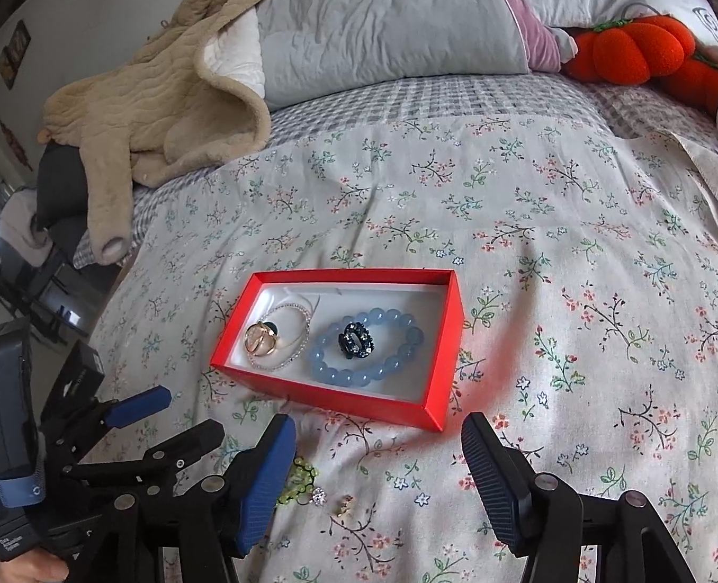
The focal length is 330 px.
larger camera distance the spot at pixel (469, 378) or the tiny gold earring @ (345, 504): The spot at pixel (469, 378).
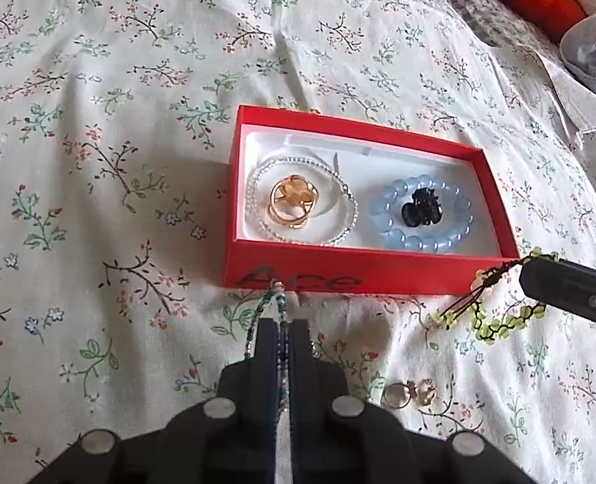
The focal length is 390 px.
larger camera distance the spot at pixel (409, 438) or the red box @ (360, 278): The red box @ (360, 278).
